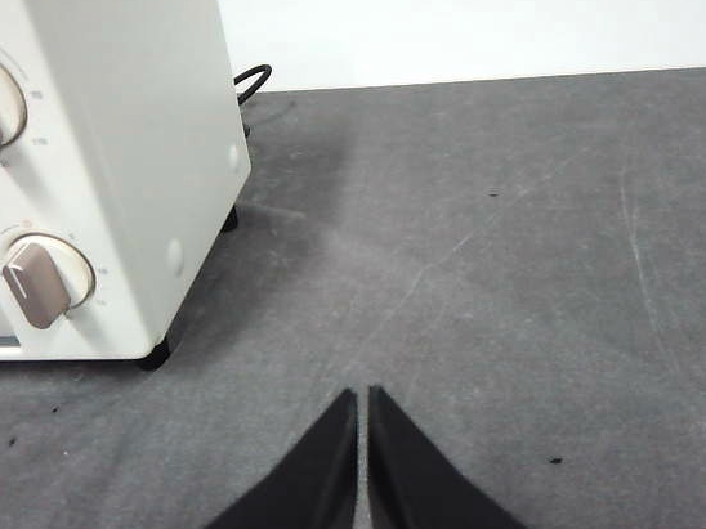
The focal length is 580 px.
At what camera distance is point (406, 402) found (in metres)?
0.28

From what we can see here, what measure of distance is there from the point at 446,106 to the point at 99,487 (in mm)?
503

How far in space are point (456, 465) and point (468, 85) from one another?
527mm

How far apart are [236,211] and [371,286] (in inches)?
5.98

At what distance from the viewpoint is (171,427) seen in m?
0.28

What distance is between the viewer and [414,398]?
0.28 metres

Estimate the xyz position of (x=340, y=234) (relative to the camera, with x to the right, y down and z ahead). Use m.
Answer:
(-0.009, -0.021, 0.415)

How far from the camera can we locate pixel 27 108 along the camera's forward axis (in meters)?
0.21

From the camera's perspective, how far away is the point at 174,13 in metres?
0.30

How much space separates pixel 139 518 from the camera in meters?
0.24

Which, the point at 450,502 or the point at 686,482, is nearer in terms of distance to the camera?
the point at 450,502

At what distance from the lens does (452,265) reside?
1.218 ft

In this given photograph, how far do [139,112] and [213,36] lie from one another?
0.12 metres

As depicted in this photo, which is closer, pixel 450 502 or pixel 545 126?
pixel 450 502

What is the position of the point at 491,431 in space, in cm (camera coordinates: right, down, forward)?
(6.2, 7.5, 26.0)

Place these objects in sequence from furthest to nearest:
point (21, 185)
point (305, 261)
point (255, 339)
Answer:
point (305, 261) > point (255, 339) > point (21, 185)

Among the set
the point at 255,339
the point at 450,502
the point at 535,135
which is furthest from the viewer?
the point at 535,135

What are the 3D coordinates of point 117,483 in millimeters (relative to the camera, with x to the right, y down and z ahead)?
(-101, 95, 253)

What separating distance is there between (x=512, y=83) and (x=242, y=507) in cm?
67.3

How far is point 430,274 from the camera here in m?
0.36

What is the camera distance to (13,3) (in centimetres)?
18.9

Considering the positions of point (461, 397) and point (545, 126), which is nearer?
point (461, 397)

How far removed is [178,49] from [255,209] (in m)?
0.17
